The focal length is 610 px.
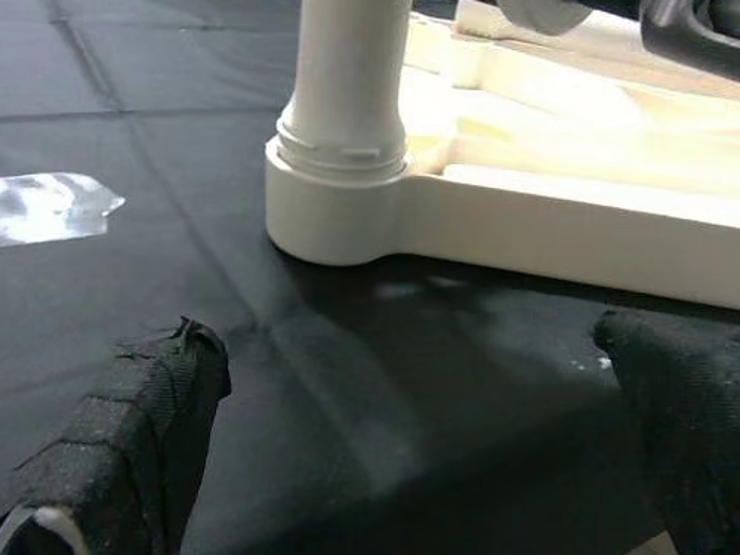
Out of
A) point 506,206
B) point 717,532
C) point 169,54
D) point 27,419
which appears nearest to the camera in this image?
point 717,532

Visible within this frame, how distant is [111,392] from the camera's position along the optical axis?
7.2 centimetres

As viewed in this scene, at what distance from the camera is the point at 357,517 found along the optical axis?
15.6cm

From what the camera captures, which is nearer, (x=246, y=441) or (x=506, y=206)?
(x=246, y=441)

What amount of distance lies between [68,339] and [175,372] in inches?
4.85

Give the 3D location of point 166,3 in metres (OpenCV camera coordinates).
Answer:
(-0.194, -0.261, 0.577)

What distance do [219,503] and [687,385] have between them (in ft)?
0.365

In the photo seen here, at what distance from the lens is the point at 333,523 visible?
153mm

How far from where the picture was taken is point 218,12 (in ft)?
1.904

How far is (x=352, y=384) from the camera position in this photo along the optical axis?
0.611 ft

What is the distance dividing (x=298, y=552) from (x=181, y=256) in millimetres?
125

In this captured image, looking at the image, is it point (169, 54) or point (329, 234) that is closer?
point (329, 234)

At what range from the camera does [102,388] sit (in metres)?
0.073

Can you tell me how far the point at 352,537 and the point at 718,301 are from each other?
167 millimetres

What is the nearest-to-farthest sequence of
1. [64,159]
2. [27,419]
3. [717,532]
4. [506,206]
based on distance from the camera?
[717,532]
[27,419]
[506,206]
[64,159]

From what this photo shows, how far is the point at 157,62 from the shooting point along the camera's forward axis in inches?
16.91

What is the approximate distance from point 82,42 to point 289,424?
0.391 meters

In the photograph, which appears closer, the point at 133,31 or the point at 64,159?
the point at 64,159

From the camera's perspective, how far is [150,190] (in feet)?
0.889

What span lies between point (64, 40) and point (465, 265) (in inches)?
14.17

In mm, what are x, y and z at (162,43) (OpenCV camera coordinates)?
(-162, -182, 471)

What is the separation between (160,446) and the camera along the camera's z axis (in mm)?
73

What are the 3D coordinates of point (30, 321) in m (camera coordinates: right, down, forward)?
(-0.106, 0.014, 0.188)
